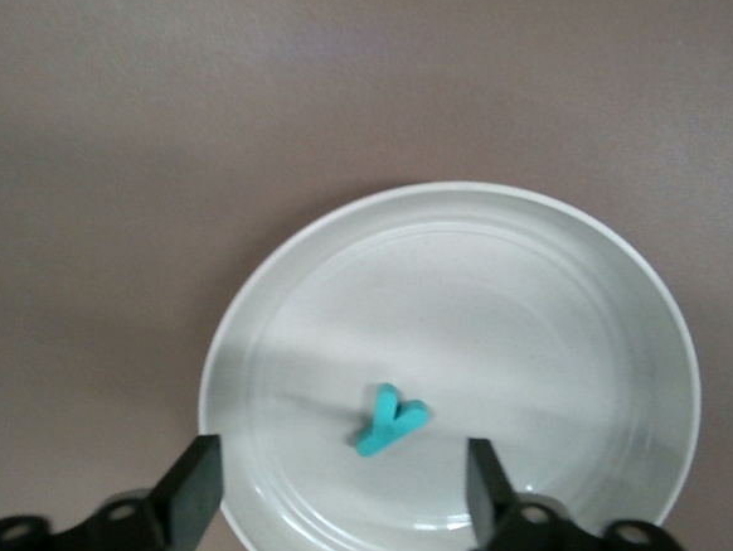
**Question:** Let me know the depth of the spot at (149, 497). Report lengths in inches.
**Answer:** Roughly 4.6 inches.

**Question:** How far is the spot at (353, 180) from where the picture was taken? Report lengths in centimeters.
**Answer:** I'd say 19.6 centimeters.

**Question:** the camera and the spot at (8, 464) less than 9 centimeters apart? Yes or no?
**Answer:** no

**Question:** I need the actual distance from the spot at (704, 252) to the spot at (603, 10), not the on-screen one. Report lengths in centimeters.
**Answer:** Approximately 10.6 centimeters.

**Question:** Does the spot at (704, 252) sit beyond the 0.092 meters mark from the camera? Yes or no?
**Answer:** yes

